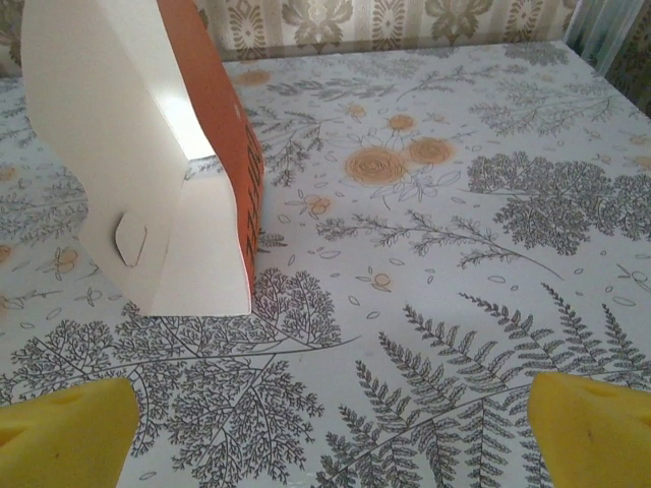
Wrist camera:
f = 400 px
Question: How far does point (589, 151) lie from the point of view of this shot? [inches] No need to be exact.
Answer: Its depth is about 11 inches.

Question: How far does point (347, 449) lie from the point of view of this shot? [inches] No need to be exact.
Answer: Its depth is about 6 inches.

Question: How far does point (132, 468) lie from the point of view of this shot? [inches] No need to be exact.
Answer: Its depth is about 6 inches.

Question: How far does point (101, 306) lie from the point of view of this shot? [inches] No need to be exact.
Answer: Its depth is about 8 inches.

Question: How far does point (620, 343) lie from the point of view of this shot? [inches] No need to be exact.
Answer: Its depth is about 7 inches.

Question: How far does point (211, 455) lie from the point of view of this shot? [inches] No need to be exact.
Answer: Its depth is about 6 inches.

